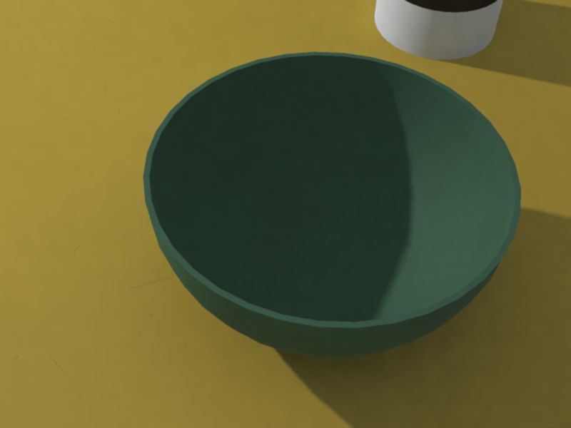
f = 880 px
Question: Estimate depth: the point at (352,268).
[A] 1346 millimetres
[B] 808 millimetres
[C] 485 millimetres
[D] 291 millimetres
Answer: [C] 485 millimetres

Question: how far away is the point at (34,279) from the camera in this shot
[A] 190 millimetres
[B] 478 millimetres
[C] 120 millimetres
[D] 302 millimetres
Answer: [B] 478 millimetres

Question: Of the point at (157,229) and the bowl at (330,201), which one is farther from the camera?
[A] the point at (157,229)
[B] the bowl at (330,201)
Answer: [B] the bowl at (330,201)

Question: What's the depth to the point at (118,233)?
[A] 501 millimetres
[B] 259 millimetres
Answer: [A] 501 millimetres

Question: Find the distance between the bowl at (330,201) and the point at (352,268).
[A] 20 millimetres
[B] 13 millimetres
[C] 48 millimetres
[D] 31 millimetres
Answer: [C] 48 millimetres

Question: Say the depth of the point at (18,221).
[A] 245 millimetres
[B] 504 millimetres
Answer: [B] 504 millimetres

